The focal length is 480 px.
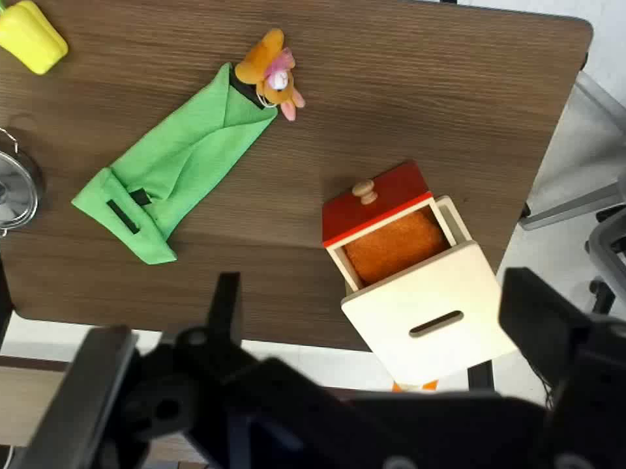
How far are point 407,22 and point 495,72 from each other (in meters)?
0.102

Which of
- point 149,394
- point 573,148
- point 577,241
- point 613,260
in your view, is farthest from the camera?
point 577,241

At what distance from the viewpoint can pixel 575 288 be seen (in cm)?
146.5

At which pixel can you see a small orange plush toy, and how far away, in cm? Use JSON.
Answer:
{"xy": [270, 75], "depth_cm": 44.5}

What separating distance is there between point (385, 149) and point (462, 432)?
1.508 feet

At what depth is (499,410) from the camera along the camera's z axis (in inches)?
3.54

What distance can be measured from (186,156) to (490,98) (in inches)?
12.64

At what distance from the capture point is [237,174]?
1.770ft

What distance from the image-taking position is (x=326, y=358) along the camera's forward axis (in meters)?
1.616

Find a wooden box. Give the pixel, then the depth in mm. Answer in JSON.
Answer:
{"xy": [430, 319], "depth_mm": 501}

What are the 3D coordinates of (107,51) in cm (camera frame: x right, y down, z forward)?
(-20.4, -18.2, 46.6)

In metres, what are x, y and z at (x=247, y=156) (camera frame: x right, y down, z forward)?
(-0.073, -0.086, 0.527)

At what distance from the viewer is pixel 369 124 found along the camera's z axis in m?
0.508

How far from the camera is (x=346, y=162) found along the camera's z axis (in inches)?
20.96

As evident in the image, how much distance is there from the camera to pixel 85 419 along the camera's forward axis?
81mm

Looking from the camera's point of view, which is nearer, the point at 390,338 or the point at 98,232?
the point at 390,338

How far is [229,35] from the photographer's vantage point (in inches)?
18.08

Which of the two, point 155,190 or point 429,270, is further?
point 155,190

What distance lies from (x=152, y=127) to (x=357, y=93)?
22.0 centimetres

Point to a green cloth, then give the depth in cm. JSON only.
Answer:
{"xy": [181, 162], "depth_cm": 51.1}
